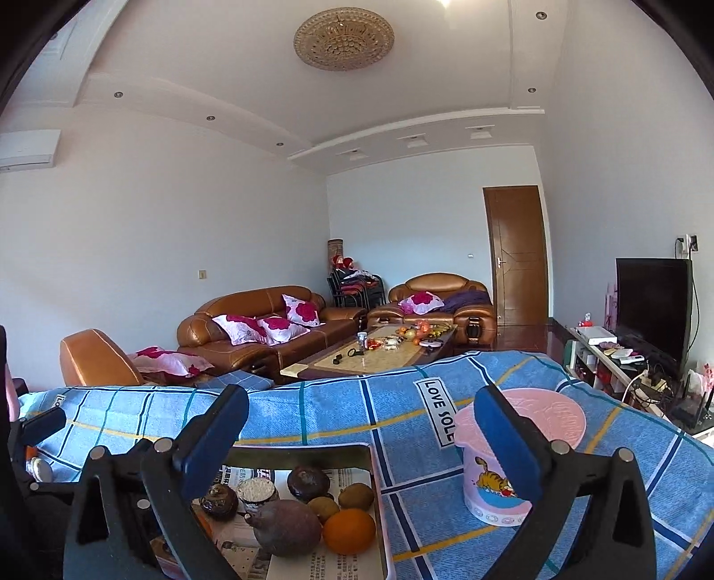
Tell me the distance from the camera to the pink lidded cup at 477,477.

0.16 metres

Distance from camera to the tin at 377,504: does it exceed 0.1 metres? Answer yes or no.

yes

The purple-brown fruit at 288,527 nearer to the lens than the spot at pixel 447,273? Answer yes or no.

yes

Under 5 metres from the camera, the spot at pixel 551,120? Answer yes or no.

yes

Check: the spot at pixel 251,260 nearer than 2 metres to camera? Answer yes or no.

no

